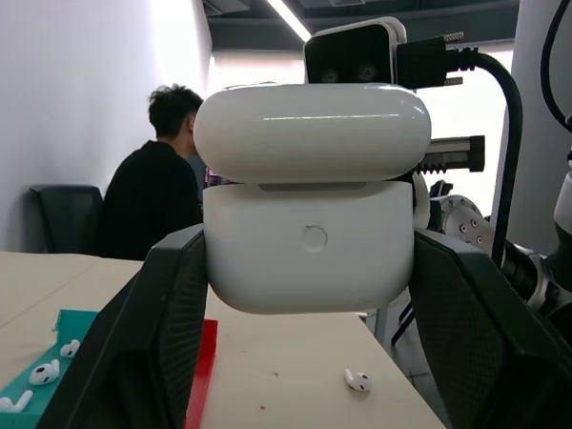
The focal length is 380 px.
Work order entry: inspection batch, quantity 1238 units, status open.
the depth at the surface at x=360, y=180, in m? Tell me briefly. Somewhere near 0.086 meters.
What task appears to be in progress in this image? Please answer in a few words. Picking up and moving an earbud case.
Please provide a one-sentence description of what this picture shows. A gripper with two dark jaws holds a glossy white earbud case above a pale table, with white earbuds, a teal container and a red container below, and a person in black seated in the background.
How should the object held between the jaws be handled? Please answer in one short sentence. It should be gripped gently by its sides so that its glossy surface is not scratched and it is not dropped.
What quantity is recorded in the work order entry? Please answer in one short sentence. The recorded quantity is 1238 units.
